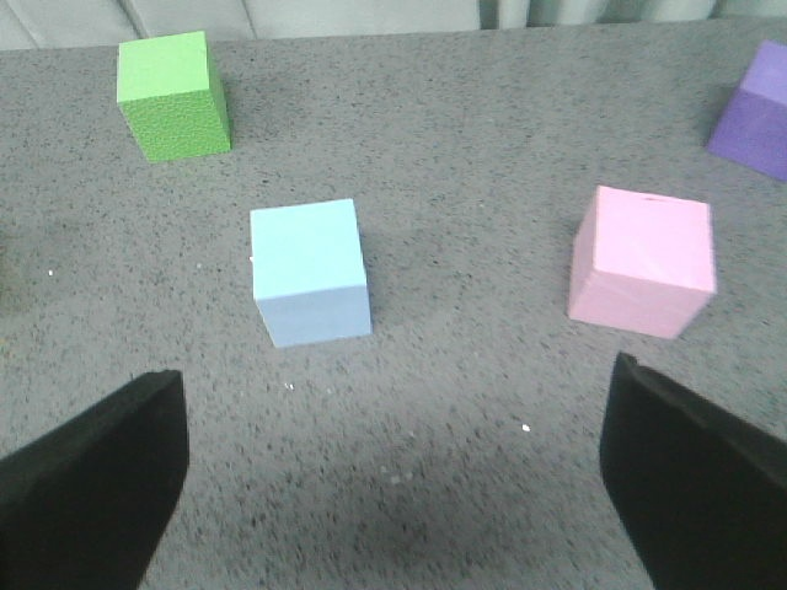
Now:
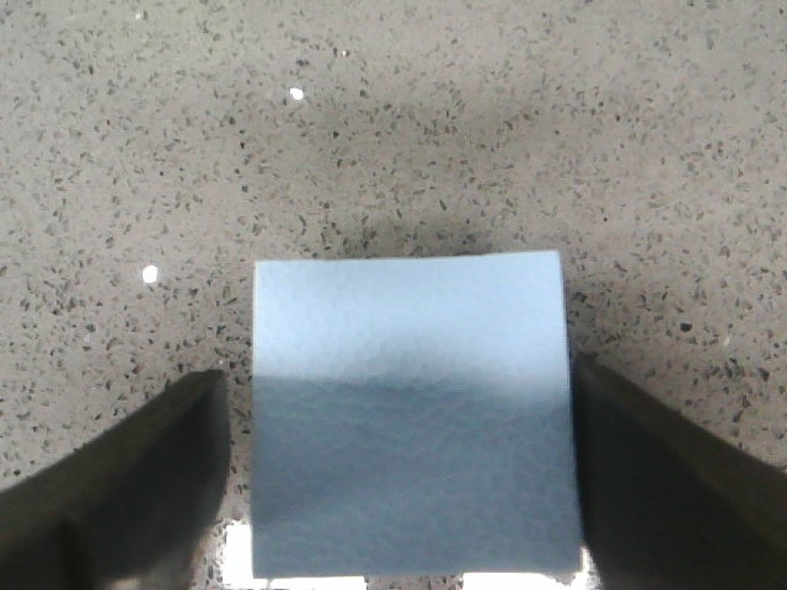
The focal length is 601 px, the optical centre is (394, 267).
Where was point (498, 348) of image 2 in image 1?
[333, 225]
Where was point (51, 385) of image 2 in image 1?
[153, 312]
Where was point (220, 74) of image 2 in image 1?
[230, 188]
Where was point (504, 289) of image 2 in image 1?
[335, 210]
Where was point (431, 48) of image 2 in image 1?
[321, 172]
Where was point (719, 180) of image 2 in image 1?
[444, 207]
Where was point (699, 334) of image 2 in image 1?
[440, 263]
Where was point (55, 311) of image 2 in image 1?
[156, 283]
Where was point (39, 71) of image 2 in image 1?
[148, 194]
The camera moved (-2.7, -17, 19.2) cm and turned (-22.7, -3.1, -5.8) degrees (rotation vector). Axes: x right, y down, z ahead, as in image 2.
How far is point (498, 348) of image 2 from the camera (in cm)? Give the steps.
Same point in image 1: (333, 225)
Lens distortion: small
Without the rotation = (333, 225) rotated by (22.7, 3.1, 5.8) degrees = (379, -39)
Parallax in y = -39 − 348 = -387 px
Pixels from centre = -39 − 267 = -306 px
Depth = (focal length × move down − pixels from centre × move ahead) ÷ parallax = (601 × (-17) − (-306) × 19.2) ÷ (-387) = (-10217 − (-5875.2)) ÷ (-387) = -4341.8 ÷ (-387) = 11.2 cm
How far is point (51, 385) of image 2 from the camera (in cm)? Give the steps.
Same point in image 1: (153, 312)
Lens distortion: small
Without the rotation = (153, 312) rotated by (22.7, 3.1, 5.8) degrees = (186, 44)
Parallax in y = 44 − 385 = -341 px
Pixels from centre = 44 − 267 = -223 px
Depth = (focal length × move down − pixels from centre × move ahead) ÷ parallax = (601 × (-17) − (-223) × 19.2) ÷ (-341) = (-10217 − (-4281.6)) ÷ (-341) = -5935.4 ÷ (-341) = 17.4 cm
